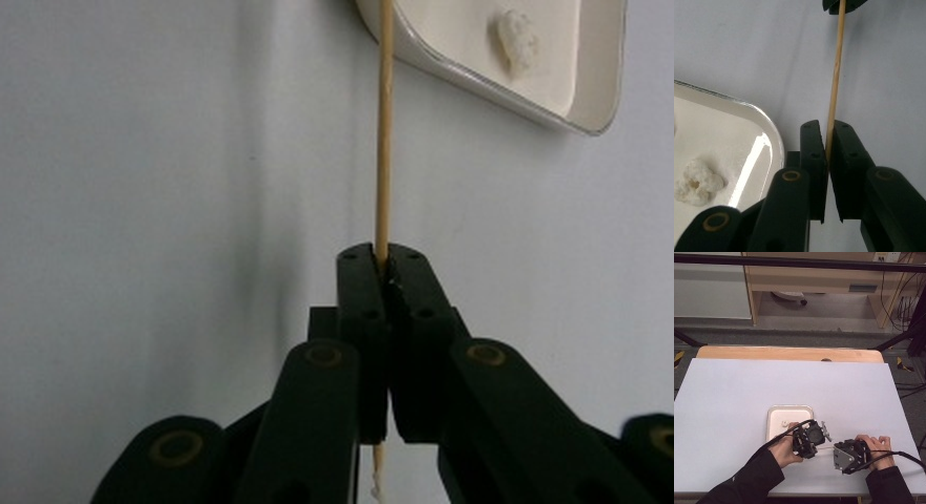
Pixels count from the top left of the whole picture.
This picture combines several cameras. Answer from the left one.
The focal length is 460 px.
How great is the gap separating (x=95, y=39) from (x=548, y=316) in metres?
0.199

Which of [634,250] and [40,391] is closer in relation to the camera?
[40,391]

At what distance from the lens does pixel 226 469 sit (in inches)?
2.09

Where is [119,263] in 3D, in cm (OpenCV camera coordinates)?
(-4.6, 0.2, 9.6)

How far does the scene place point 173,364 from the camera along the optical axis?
0.340 feet

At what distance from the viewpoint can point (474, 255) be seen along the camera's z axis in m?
0.173

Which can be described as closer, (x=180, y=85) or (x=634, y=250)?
(x=180, y=85)

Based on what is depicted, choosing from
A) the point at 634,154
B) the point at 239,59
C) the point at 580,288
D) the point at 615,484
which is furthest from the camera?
the point at 634,154

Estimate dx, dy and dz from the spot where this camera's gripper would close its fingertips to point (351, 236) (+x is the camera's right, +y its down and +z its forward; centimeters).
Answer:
(-0.5, -1.1, 2.3)

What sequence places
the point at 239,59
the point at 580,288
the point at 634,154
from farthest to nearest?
the point at 634,154 → the point at 580,288 → the point at 239,59

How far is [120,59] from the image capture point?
95 mm

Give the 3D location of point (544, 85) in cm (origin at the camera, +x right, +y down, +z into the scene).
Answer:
(8.9, -7.2, 19.5)

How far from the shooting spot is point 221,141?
4.32 inches

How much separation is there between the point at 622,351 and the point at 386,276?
9.22 inches

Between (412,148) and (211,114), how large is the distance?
2.70 inches

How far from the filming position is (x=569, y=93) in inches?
8.20

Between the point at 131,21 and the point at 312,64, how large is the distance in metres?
0.047

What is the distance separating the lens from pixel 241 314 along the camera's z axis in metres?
0.114

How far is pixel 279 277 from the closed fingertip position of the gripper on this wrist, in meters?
0.026

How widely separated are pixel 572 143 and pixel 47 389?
0.226m

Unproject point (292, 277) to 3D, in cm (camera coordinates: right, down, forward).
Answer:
(-1.2, 0.7, 12.3)

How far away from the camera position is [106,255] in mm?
94

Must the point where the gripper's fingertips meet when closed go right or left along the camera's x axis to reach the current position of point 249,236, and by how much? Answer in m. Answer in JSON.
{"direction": "left", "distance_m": 0.031}

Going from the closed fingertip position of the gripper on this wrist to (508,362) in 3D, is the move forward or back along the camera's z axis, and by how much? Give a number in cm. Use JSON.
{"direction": "back", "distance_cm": 4.7}

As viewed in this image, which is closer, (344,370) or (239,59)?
(344,370)

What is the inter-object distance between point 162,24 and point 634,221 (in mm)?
271

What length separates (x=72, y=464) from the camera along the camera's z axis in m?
0.091
